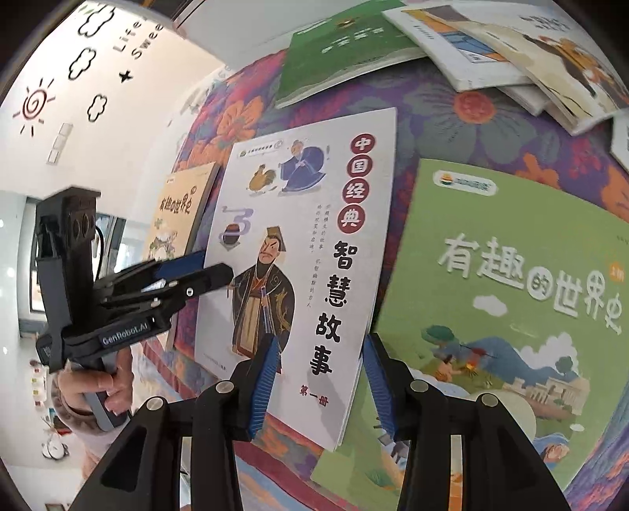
Estimate how far from the lens the light green world-history book located at <511, 298> is. Round it. -> About 9 cm.
Need depth of the point at <473, 408> from the camera. Round it. -> About 6 cm.
Does the point at <397, 348> sit beyond the 5 cm mark from the camera? -> Yes.
